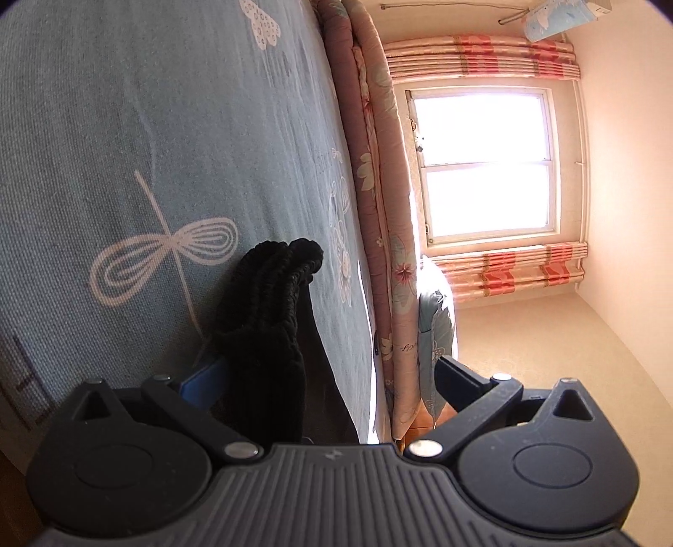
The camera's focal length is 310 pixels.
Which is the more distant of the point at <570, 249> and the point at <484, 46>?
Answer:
The point at <570, 249>
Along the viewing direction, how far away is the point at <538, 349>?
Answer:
2.15 m
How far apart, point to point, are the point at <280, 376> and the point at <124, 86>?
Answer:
0.16 m
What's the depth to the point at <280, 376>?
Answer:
0.14 m
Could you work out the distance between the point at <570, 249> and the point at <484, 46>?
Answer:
2.03 m
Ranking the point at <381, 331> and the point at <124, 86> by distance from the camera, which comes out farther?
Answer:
The point at <381, 331>
